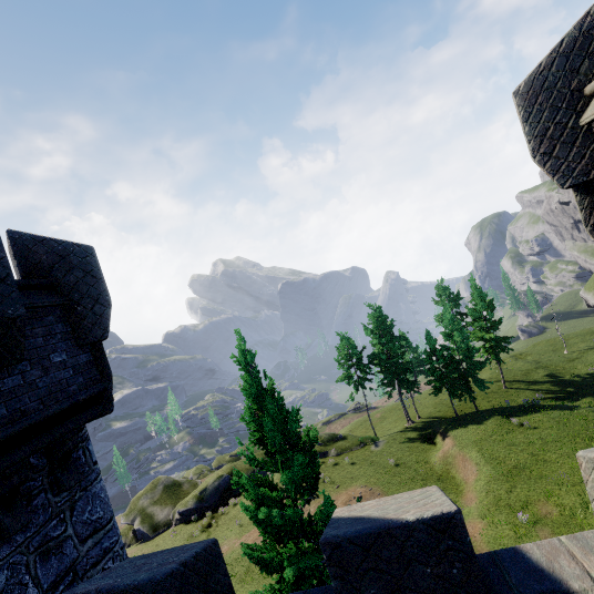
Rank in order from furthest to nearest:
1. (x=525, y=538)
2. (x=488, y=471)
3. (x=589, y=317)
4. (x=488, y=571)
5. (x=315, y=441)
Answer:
(x=589, y=317)
(x=488, y=471)
(x=525, y=538)
(x=315, y=441)
(x=488, y=571)

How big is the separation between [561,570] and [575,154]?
546cm

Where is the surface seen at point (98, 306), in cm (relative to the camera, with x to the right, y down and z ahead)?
(-373, 17, 655)

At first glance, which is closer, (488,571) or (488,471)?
(488,571)

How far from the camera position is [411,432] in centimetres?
3645

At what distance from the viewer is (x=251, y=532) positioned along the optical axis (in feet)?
104

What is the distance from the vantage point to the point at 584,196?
5730 millimetres

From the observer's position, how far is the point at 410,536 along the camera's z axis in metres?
3.36

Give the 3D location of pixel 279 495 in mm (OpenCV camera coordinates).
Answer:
(-460, 5174, 9311)

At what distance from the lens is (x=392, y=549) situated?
3.38m

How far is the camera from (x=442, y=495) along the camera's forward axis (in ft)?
12.7

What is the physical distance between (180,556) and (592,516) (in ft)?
75.8

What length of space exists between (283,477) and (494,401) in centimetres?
3717

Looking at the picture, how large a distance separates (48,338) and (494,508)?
25872 millimetres

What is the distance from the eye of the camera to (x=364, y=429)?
45.0 meters

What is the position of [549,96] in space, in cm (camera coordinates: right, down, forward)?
(389, -309, 554)

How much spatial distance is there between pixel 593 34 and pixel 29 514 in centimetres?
1032

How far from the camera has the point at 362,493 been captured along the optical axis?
2929 cm

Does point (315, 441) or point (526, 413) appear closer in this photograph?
point (315, 441)

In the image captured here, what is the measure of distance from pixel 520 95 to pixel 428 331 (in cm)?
3175

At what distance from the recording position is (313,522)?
9.91m

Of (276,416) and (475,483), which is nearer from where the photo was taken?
(276,416)

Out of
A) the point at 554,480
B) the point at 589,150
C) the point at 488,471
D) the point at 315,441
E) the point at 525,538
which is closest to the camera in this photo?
the point at 589,150
